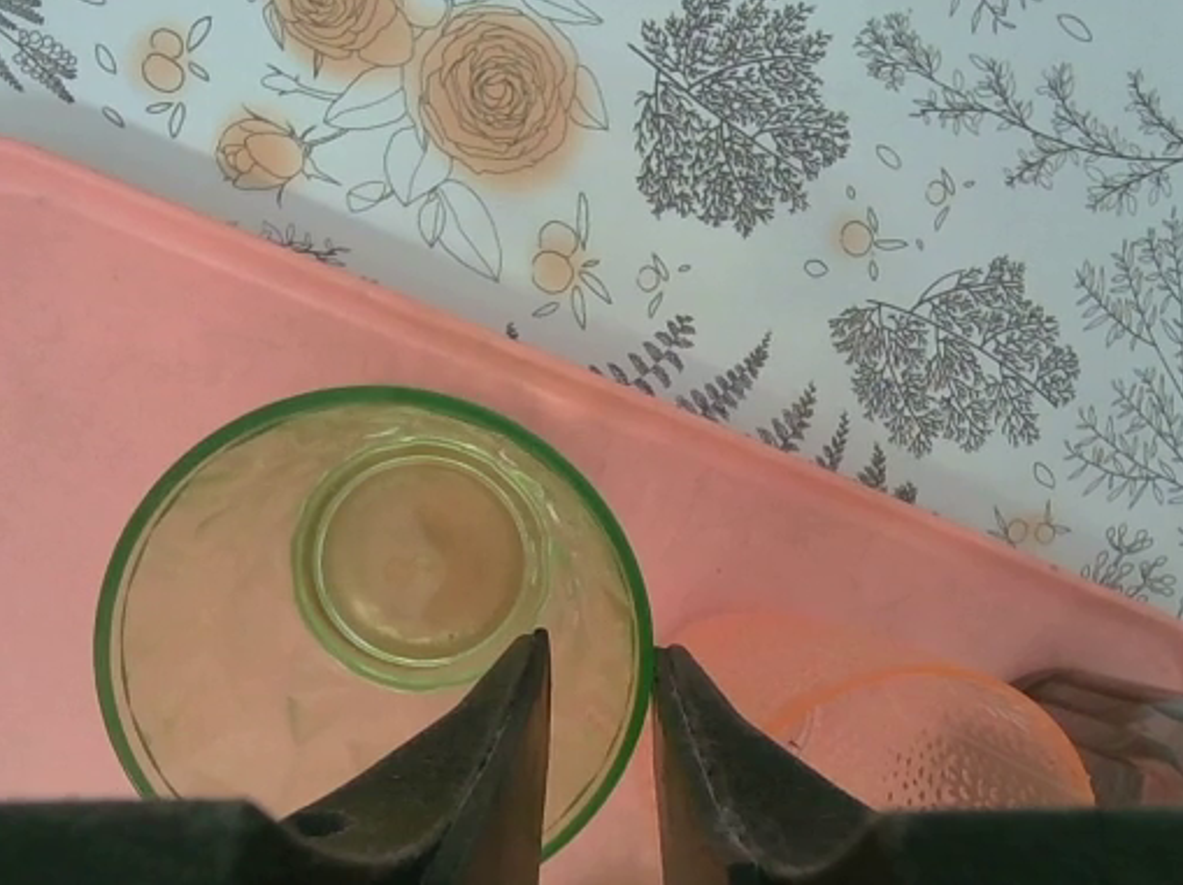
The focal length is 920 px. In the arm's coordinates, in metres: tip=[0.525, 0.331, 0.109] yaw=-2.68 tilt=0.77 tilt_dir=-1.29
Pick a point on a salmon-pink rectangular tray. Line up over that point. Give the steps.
Salmon-pink rectangular tray: pixel (66, 326)
Going straight down, the gripper lands at: (544, 579)
Error right in the picture: about -0.109 m
Error up in the picture: about 0.061 m
Picture right, in the arm's axes = (cos(yaw), sin(yaw)) = (cos(-2.68), sin(-2.68)) = (-0.895, -0.445)
Picture up, in the arm's axes = (-sin(yaw), cos(yaw)) = (0.445, -0.895)
Move = error right * picture right + error up * picture up = -0.109 * (-0.895, -0.445) + 0.061 * (0.445, -0.895) = (0.125, -0.006) m
New position = tip + move = (0.525, 0.331) + (0.125, -0.006) = (0.650, 0.325) m
Length of the move = sqrt(0.125^2 + (-0.006)^2) = 0.125 m
Lined up to begin with (within 0.02 m)? 0.125 >= 0.02, so no
